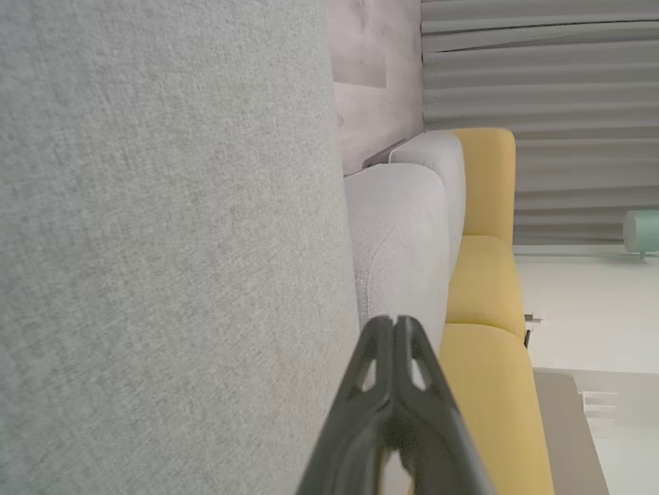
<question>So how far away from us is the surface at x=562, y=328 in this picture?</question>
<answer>Roughly 2.19 m</answer>
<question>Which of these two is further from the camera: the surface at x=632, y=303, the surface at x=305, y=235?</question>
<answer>The surface at x=632, y=303</answer>
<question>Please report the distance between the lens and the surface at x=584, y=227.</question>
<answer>Roughly 3.42 m</answer>
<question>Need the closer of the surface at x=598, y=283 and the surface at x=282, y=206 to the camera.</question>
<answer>The surface at x=282, y=206</answer>
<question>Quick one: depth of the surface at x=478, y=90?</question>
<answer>Roughly 3.38 m</answer>
